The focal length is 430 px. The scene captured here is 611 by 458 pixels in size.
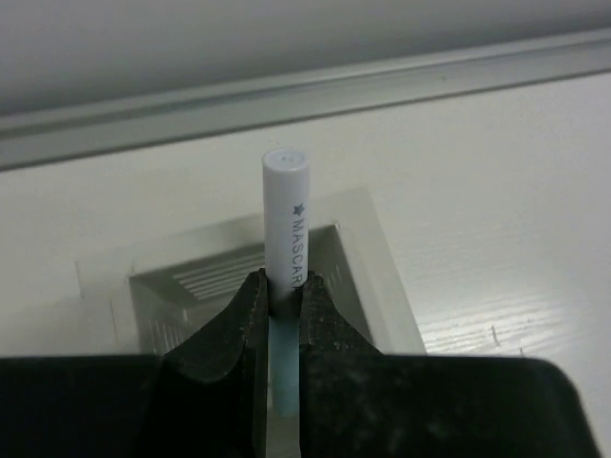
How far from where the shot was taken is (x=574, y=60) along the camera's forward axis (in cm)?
36.3

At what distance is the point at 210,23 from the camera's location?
0.30 meters

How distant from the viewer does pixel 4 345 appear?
255 millimetres

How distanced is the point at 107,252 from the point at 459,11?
0.33 m

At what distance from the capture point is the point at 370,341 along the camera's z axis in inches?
5.78

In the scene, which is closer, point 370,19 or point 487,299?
point 487,299

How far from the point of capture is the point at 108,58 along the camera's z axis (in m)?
0.31

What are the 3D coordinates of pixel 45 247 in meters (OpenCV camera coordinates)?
(-0.165, 0.012, 0.274)

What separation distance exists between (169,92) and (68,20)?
0.08 metres

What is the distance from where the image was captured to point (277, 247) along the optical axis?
0.389ft

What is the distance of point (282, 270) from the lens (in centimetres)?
12.4

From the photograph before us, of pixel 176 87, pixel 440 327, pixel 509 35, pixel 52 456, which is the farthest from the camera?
pixel 509 35

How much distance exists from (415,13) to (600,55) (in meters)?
0.17

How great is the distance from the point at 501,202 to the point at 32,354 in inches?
12.67

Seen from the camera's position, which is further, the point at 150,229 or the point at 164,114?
the point at 164,114

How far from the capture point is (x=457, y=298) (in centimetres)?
28.4

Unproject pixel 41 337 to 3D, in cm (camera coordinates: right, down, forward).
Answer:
(-15.9, 6.5, 25.8)

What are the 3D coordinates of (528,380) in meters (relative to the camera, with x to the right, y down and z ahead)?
(0.017, 0.012, 0.033)

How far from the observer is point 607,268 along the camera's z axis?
11.75 inches

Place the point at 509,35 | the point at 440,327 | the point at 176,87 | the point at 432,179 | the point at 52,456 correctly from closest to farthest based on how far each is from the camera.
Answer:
the point at 52,456
the point at 440,327
the point at 432,179
the point at 176,87
the point at 509,35

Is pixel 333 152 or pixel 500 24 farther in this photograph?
pixel 500 24

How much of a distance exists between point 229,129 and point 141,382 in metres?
0.30

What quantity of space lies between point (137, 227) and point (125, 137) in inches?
2.93
